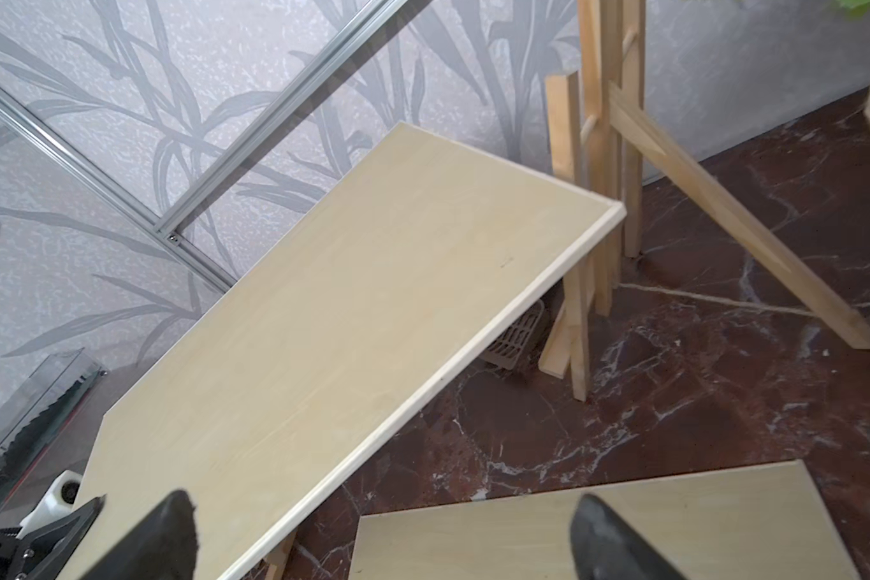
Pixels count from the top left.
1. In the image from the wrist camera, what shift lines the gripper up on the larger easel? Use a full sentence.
Pointing the fingers straight at the larger easel calls for a shift of 16.0cm to the right and 3.5cm up.
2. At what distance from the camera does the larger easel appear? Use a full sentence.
Along the camera's viewing axis, the larger easel is 29.3cm out.
